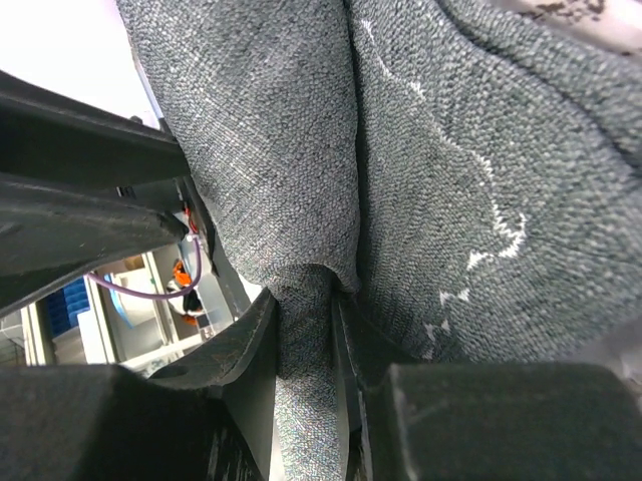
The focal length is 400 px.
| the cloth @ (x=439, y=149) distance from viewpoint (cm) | 8.5 |
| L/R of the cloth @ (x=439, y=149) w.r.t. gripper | right |
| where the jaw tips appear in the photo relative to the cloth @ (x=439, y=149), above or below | below |
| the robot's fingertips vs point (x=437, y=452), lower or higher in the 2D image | higher |
